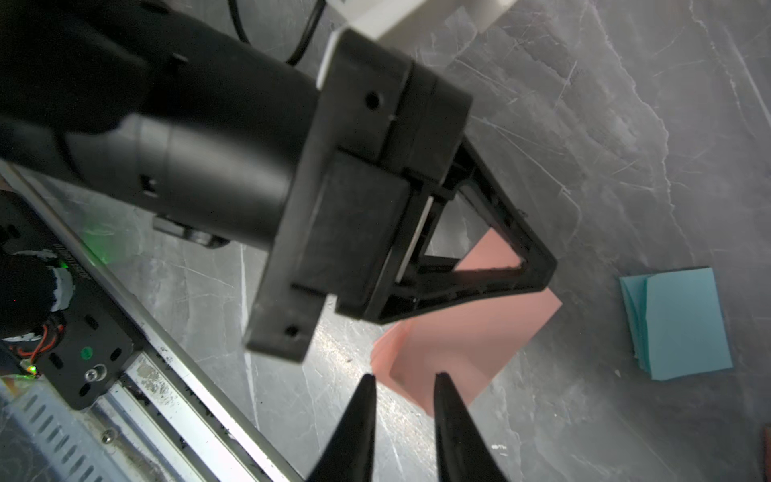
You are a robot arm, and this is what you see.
Gripper pointing at the pink page near <464, 340> with under 1.9 inches of offset from its axis? yes
The pink page near <464, 340>: how far in front of the fingers, along the direction the hand points? Use inches. Answer in a sentence. The fingertips would come level with the pink page near <464, 340> after a forward move of 0.9 inches.
